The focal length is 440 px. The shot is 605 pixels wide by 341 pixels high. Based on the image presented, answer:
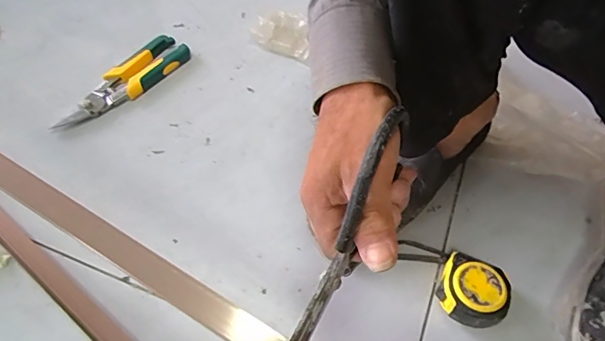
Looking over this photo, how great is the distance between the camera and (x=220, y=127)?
0.577m

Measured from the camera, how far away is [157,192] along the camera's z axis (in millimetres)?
518

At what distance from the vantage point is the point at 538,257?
485mm

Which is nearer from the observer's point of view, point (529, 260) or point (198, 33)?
point (529, 260)

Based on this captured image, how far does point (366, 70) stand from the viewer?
28.7 cm

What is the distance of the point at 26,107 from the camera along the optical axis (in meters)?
0.595

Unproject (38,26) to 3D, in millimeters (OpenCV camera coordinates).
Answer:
(-403, -221, 679)

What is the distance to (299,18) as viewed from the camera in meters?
0.660

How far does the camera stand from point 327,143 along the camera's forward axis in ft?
0.945

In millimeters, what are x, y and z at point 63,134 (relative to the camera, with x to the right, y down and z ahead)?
(-303, -45, 564)

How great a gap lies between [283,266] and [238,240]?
5.9 centimetres

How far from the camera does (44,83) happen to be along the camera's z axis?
63.0cm

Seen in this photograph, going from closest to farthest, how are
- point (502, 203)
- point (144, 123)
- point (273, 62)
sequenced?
point (502, 203) < point (144, 123) < point (273, 62)

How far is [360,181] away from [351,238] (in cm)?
3.5

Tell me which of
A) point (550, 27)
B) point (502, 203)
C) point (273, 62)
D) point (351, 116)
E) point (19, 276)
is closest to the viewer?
point (351, 116)

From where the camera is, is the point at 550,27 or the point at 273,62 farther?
the point at 273,62

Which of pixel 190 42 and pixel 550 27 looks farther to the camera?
pixel 190 42

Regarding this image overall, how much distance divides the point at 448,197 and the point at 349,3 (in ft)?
0.978

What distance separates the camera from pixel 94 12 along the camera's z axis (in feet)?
2.346

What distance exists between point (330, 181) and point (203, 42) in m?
0.460

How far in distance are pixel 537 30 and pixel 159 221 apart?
406 millimetres

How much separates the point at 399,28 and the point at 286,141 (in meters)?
0.301

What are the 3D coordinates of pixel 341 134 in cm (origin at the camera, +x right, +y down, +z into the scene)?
(2.5, -2.3, 28.0)
